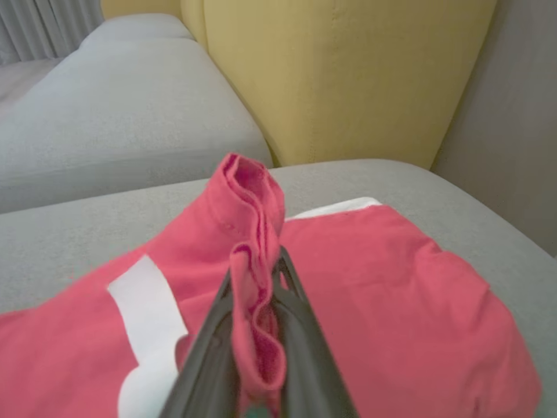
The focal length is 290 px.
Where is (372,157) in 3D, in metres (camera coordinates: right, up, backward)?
(0.166, 0.090, -0.527)

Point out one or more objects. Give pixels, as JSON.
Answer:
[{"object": "garment", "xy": [257, 198]}]

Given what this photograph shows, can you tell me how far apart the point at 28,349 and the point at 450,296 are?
243 millimetres

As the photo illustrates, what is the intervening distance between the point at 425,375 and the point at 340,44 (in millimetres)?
415

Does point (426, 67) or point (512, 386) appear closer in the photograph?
point (512, 386)

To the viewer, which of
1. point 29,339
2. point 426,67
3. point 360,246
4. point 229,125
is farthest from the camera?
point 229,125

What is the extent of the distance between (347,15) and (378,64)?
80mm

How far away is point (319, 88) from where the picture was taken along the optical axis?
455mm

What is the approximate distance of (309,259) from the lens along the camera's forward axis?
19.4 cm

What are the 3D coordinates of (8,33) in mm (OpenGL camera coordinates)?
(-2530, 1657, -2507)

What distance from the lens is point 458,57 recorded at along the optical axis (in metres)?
0.468

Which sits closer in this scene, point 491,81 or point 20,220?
point 20,220

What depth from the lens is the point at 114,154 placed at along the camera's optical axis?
0.459 meters

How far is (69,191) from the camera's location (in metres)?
0.437

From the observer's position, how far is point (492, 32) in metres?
0.475

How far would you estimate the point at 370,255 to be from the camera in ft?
0.657

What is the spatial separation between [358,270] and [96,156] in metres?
0.456

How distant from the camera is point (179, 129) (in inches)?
20.09
